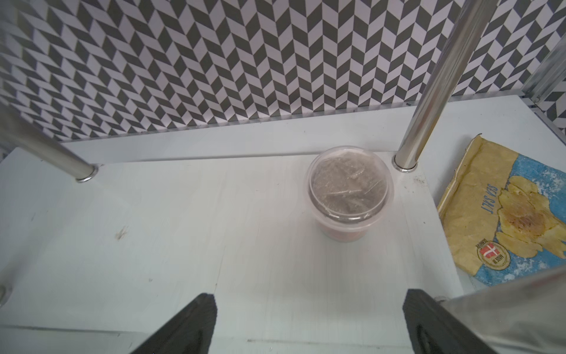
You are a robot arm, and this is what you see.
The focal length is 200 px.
**Question:** I'm checking: the spot at pixel (484,168) further than 0.2 m from the camera? Yes or no?
**Answer:** Yes

**Question:** Guess how far the spot at pixel (187,262) is from the lens. Give it in m. A rough figure will do.
**Answer:** Approximately 0.22 m

**Question:** Next: the spot at pixel (230,60) or the spot at pixel (162,336), which is closer to the camera?
**Answer:** The spot at pixel (162,336)

